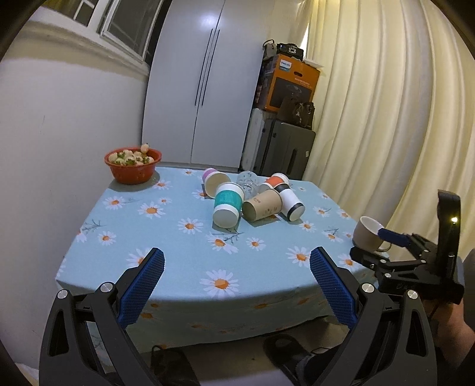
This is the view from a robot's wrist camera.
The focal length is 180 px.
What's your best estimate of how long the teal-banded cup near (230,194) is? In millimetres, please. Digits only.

110

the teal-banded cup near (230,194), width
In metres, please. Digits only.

0.059

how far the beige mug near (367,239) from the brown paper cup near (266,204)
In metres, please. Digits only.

0.289

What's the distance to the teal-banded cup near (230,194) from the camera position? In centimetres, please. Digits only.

40.9

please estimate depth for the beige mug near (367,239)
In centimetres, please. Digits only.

38.6

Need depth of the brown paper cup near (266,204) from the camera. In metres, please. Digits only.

0.433

